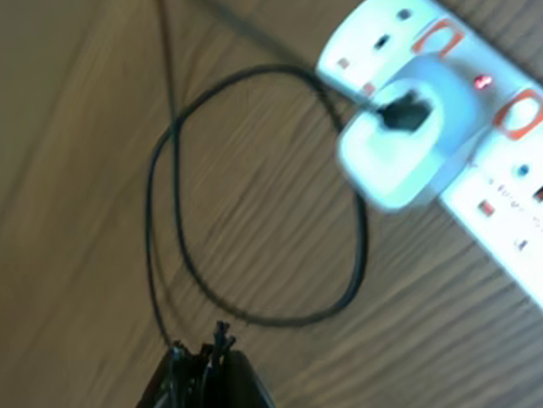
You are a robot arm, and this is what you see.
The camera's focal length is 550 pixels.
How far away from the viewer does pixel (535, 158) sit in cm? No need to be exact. 25
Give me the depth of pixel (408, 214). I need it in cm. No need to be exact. 31
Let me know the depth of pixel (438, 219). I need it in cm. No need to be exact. 30
